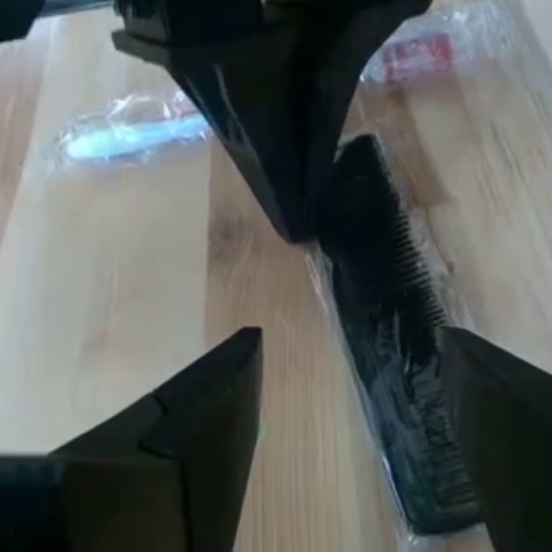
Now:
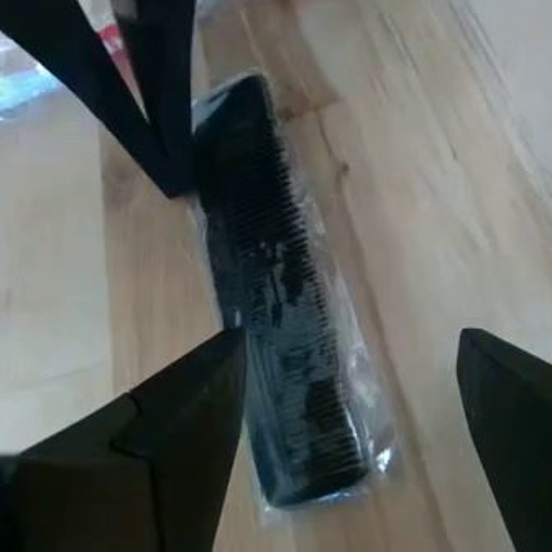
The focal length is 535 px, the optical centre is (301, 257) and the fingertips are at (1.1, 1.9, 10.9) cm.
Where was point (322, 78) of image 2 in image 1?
[434, 177]
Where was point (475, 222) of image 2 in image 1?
out of view
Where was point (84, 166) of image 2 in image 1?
[193, 218]
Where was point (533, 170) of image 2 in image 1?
out of view
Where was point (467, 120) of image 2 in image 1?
out of view
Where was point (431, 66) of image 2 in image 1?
[540, 186]
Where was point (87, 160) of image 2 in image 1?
[196, 212]
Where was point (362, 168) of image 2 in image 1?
[467, 271]
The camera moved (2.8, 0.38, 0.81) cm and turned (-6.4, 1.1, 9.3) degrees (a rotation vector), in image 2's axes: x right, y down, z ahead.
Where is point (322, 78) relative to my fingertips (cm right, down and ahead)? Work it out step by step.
In image 1: (434, 177)
Lens distortion: small
Corrected for the turn = (434, 177) rotated by (6.4, -1.1, -9.3) degrees = (407, 95)
Shift in x = 407 - 322 = 85 px
Pixels from centre = 407 - 301 = 106 px
Depth = (focal length × move right - pixels from centre × move ahead) / shift = (535 × 2.8 - 106 × 0.81) / 85 = (1498 - 85.86) / 85 = 1412.14 / 85 = 16.6 cm
Right of the camera = (x - centre x) × depth / focal length = (322 - 301) × 16.6 / 535 = 0.7 cm
Down from the camera = (y - centre y) × depth / focal length = (78 - 257) × 16.6 / 535 = -5.6 cm
Offset = (right, down, depth) - fingertips = (0.7, -5.6, 16.6) - (1.1, 1.9, 10.9) = (-0.4, -7.5, 5.7) cm
Between the fingers? no
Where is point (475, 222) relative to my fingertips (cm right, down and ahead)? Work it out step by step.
In image 1: out of view, so can't triangulate
Estimated depth ≈ 13.6 cm
Right of the camera = (x - centre x) × depth / focal length = (475 - 301) × 13.6 / 535 = 4.4 cm
Down from the camera = (y - centre y) × depth / focal length = (222 - 257) × 13.6 / 535 = -0.9 cm
Offset = (right, down, depth) - fingertips = (4.4, -0.9, 13.6) - (1.1, 1.9, 10.9) = (3.3, -2.8, 2.7) cm
Between the fingers? no
